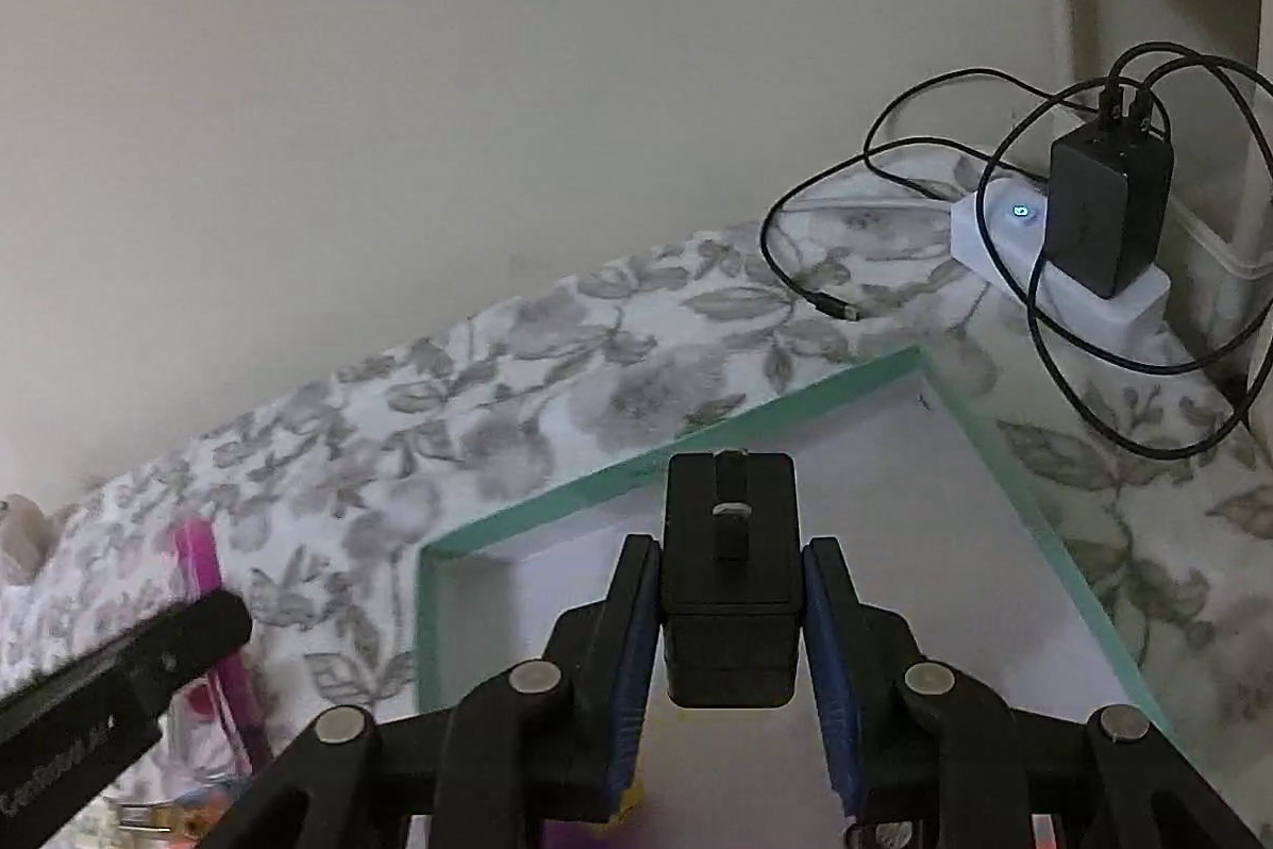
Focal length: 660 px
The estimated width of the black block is 2.5 cm.
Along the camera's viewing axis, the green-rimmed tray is 26.0 cm out.
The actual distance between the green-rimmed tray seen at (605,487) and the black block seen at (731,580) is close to 16.1 cm.
